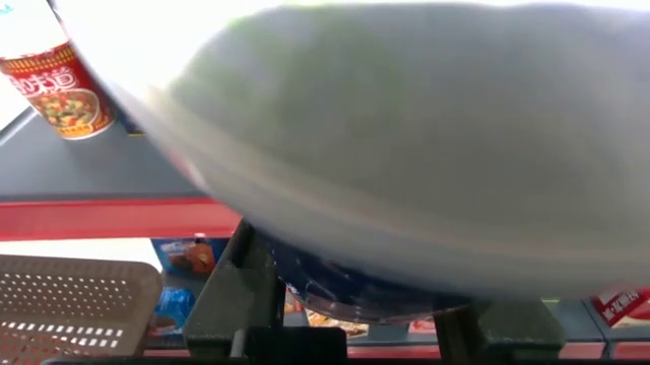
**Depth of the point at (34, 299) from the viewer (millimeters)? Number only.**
335

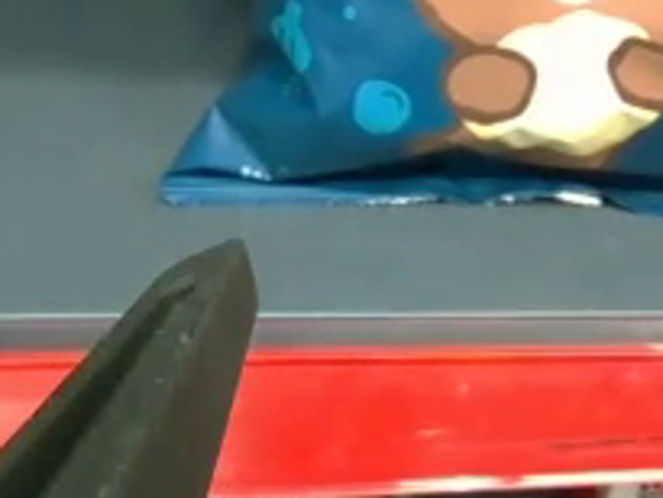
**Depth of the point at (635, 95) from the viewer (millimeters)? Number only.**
277

